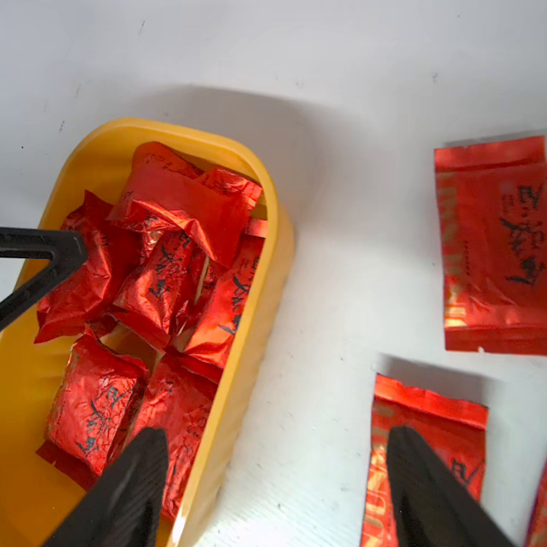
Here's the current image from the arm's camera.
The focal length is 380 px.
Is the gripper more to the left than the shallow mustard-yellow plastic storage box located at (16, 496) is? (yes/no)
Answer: No
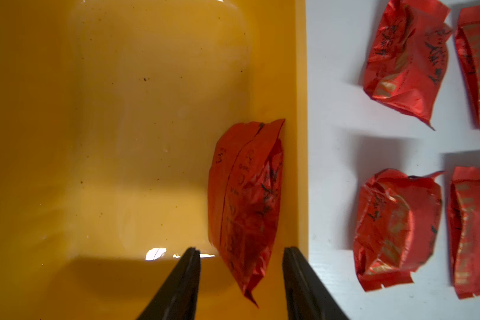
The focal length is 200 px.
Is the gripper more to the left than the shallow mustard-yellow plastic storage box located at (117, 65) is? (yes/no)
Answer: No
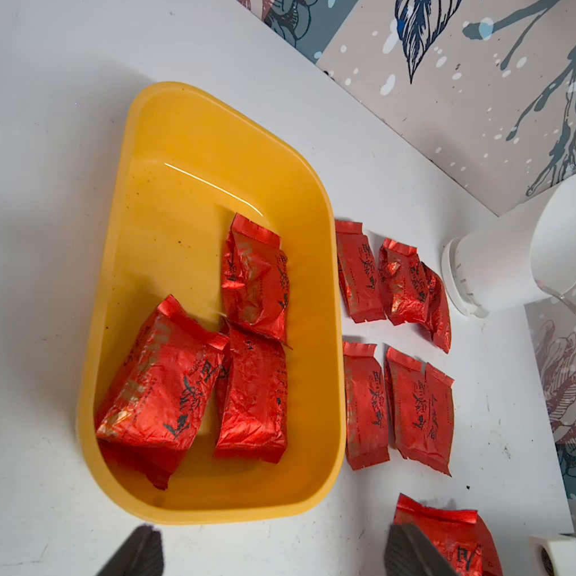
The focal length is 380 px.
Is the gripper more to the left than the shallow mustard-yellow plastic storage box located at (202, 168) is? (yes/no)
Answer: No
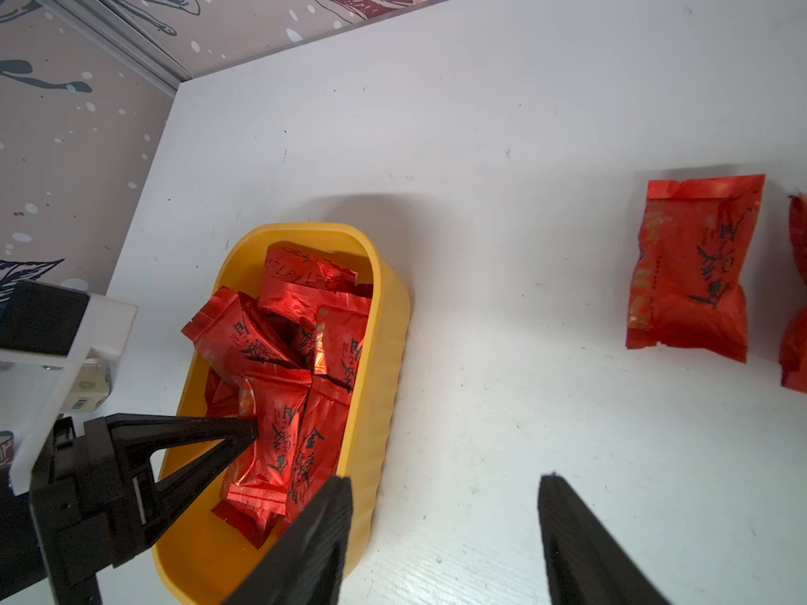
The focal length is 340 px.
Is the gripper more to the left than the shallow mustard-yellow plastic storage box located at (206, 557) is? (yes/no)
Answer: No
